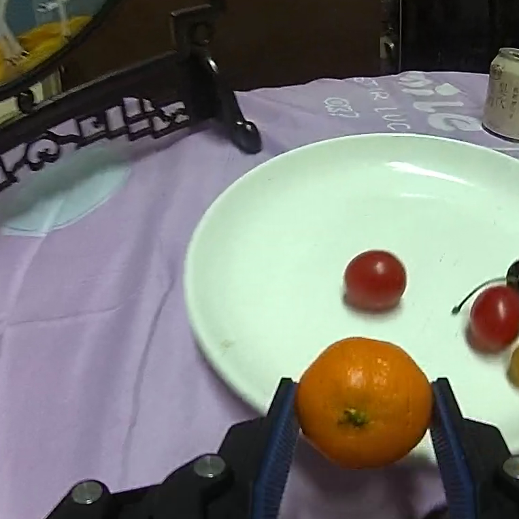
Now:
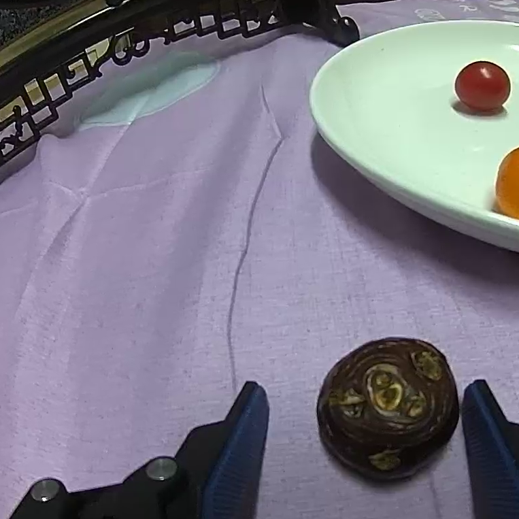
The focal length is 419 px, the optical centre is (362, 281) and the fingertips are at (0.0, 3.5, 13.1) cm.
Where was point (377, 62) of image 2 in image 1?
[264, 195]
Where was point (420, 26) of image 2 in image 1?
[312, 146]
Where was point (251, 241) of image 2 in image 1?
[139, 412]
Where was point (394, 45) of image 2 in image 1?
[284, 172]
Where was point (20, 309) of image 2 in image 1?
out of view
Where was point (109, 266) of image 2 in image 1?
[30, 414]
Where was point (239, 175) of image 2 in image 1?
[130, 332]
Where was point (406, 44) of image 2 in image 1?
[296, 171]
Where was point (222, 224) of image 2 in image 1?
[116, 389]
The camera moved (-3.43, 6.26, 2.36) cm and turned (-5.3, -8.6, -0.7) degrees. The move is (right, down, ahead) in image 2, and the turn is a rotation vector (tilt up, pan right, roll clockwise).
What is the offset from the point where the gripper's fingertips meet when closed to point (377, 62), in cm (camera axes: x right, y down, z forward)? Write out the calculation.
In image 1: (264, 195)
Lens distortion: too large to triangulate
Estimated depth: about 24.8 cm
Right of the camera: about 1.0 cm
Down from the camera: about -14.4 cm
From the fingertips = (right, down, depth) - fingertips = (1.0, -14.4, 24.8) - (0.0, 3.5, 13.1) = (1.0, -17.9, 11.7) cm
If I closed now, would that point be between the fingertips? no
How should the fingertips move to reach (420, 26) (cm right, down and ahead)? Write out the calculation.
In image 1: (312, 146)
Lens distortion: too large to triangulate
Estimated depth: about 26.7 cm
Right of the camera: about 4.3 cm
Down from the camera: about -18.9 cm
From the fingertips = (right, down, depth) - fingertips = (4.3, -18.9, 26.7) - (0.0, 3.5, 13.1) = (4.3, -22.4, 13.6) cm
If I closed now, would that point be between the fingertips? no
